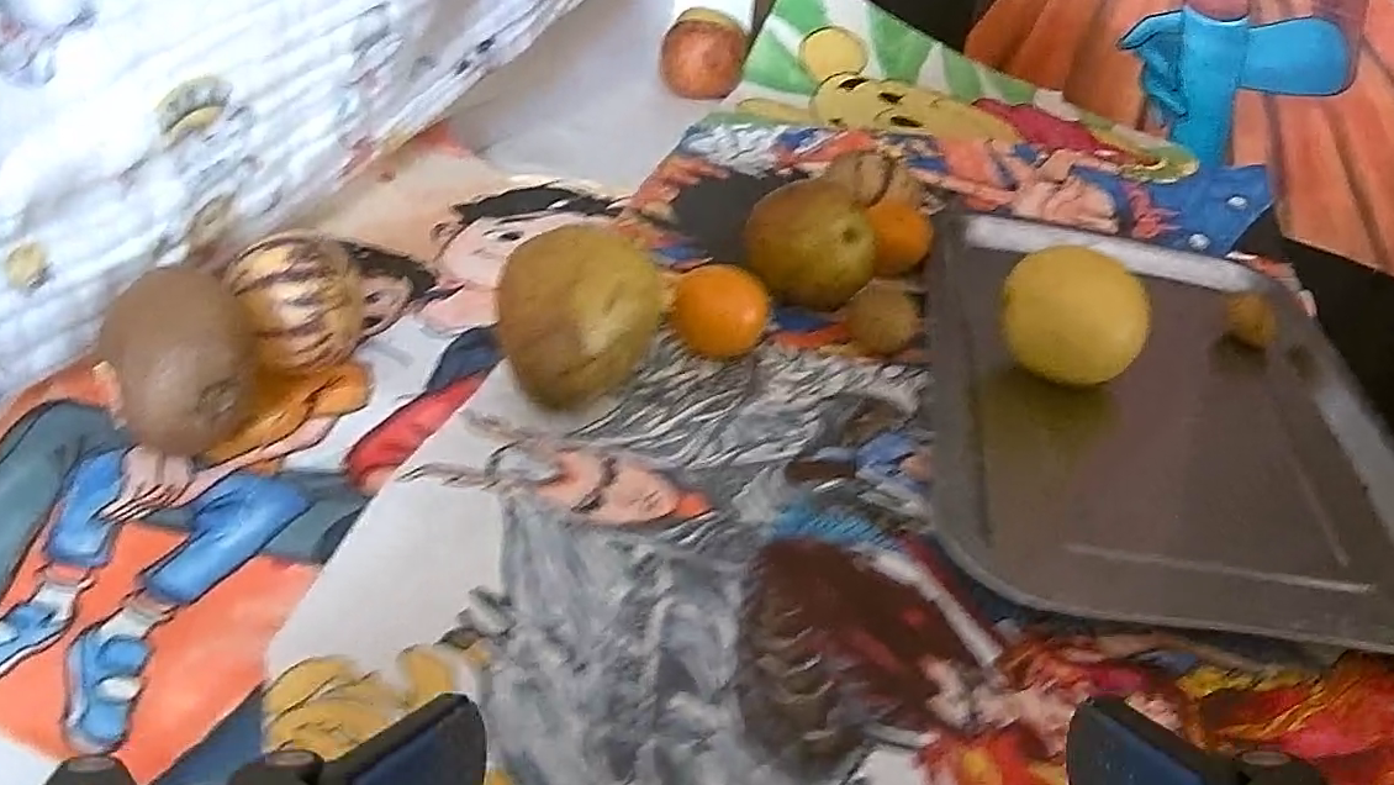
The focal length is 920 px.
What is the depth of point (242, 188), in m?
0.281
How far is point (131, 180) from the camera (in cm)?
22.2
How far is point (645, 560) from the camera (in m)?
0.236
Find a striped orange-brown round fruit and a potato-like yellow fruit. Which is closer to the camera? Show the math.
Striped orange-brown round fruit: at (717, 301), depth ≈ 31.8 cm
Potato-like yellow fruit: at (580, 301), depth ≈ 26.6 cm
Depths: 26.6 < 31.8
Answer: potato-like yellow fruit
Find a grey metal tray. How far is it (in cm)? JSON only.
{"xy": [1216, 490], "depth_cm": 30.6}
